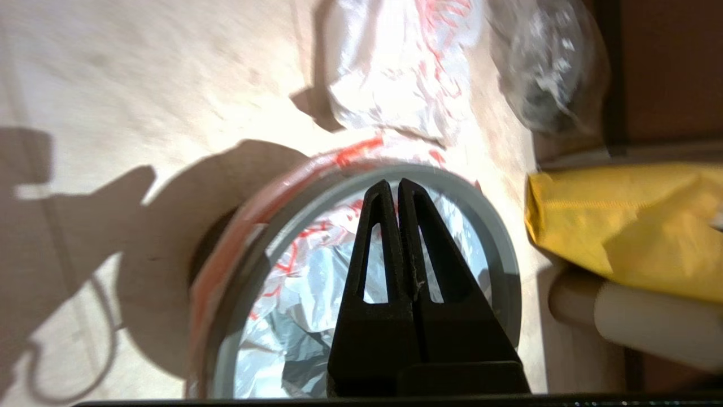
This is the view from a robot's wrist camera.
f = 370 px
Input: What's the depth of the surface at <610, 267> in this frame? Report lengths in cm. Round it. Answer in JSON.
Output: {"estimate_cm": 69}
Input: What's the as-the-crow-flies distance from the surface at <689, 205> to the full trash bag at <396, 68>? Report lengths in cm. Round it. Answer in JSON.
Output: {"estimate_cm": 49}
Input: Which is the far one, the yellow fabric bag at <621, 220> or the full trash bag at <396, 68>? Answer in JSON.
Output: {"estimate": "yellow fabric bag"}
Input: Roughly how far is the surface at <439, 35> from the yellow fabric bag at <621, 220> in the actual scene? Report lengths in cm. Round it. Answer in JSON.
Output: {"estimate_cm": 46}
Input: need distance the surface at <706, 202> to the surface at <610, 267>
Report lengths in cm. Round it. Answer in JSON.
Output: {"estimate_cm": 20}
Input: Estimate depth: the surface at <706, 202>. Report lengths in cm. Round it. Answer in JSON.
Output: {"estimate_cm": 53}
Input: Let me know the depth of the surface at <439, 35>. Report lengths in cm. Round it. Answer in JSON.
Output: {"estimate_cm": 55}
